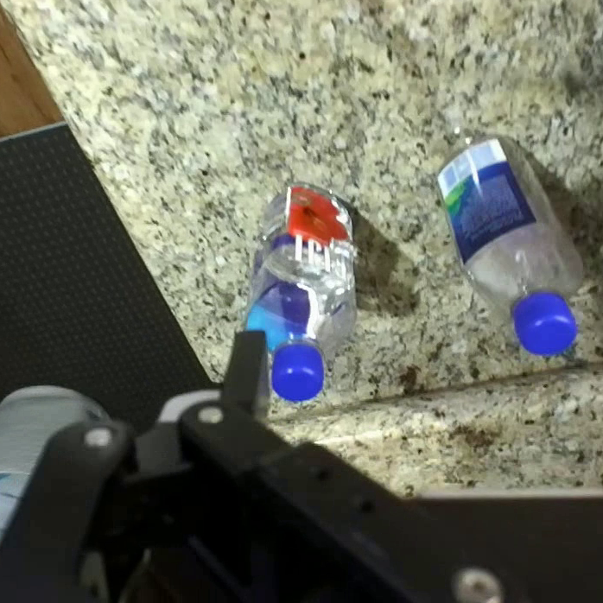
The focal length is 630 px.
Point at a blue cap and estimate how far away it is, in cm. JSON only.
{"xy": [545, 323], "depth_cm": 32.9}
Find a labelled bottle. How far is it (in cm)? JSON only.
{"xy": [517, 251], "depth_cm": 35.3}
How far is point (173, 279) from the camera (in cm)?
53.9
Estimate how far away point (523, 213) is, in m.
0.366
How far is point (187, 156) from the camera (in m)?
0.466
